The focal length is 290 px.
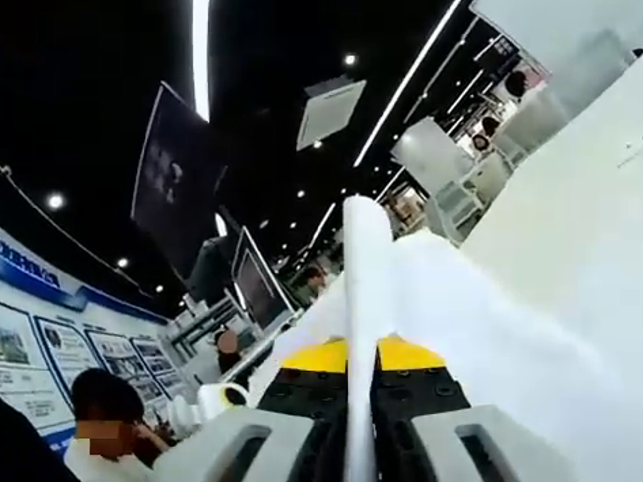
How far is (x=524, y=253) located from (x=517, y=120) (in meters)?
1.688

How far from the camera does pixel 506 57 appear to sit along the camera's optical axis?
190.9 centimetres

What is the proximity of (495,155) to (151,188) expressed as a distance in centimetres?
353.6

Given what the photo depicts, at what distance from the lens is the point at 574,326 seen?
141 mm

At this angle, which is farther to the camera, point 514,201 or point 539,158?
point 539,158

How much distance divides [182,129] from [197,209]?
0.764ft

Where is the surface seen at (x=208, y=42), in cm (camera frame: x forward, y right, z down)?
(145.7, -80.8, -126.8)

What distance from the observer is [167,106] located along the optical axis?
25.48 inches

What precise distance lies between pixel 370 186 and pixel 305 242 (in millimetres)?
1724

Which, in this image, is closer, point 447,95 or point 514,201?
point 514,201

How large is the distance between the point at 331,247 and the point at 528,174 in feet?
16.118

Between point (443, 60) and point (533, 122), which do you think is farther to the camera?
point (443, 60)

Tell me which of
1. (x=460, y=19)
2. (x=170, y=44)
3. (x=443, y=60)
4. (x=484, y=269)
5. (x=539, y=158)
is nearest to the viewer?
(x=484, y=269)

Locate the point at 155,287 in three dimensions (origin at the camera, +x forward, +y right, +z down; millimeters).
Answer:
(4516, -3012, 889)

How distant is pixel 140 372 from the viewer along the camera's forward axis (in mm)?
2407

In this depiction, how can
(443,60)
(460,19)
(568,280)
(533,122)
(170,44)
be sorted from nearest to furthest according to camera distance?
(568,280) < (533,122) < (170,44) < (460,19) < (443,60)

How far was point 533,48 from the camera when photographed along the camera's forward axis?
68.1 centimetres

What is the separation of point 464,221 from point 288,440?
137.72 inches

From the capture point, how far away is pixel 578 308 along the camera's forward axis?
150 mm

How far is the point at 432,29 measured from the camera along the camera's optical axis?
10.139 ft

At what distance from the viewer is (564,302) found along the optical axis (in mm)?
172

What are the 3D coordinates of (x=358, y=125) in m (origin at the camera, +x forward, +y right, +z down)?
(4.733, 0.616, -2.035)

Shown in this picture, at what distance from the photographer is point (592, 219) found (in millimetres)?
207
